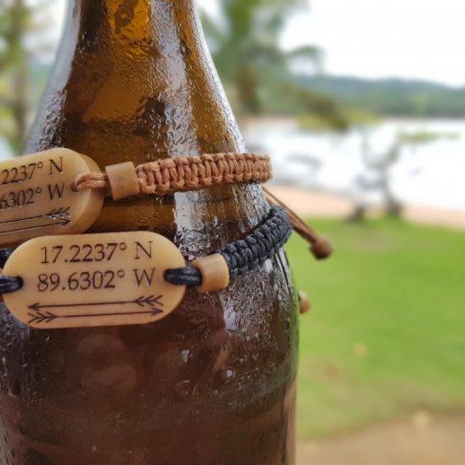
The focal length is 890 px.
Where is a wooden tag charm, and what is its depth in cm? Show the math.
Location: (93, 280)
Edges: (4, 296), (185, 264)
Size in the image = √((185 − 4)² + (296 − 264)²) = 184 px
Actual size ≈ 3.4 cm
Distance from the camera = focal length × actual size ÷ size in the image = 890 × 3.4 ÷ 184 = 16.4 cm
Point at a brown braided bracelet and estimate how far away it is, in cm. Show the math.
Location: (177, 175)
Edges: (74, 186), (270, 164)
Size in the image = √((270 − 74)² + (186 − 164)²) = 197 px
Actual size ≈ 3.7 cm
Distance from the camera = focal length × actual size ÷ size in the image = 890 × 3.7 ÷ 197 = 16.7 cm
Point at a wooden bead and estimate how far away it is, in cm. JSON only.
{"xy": [213, 273], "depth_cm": 16.3}
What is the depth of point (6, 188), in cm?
17.1
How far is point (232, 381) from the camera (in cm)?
18.2
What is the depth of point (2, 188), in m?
0.172
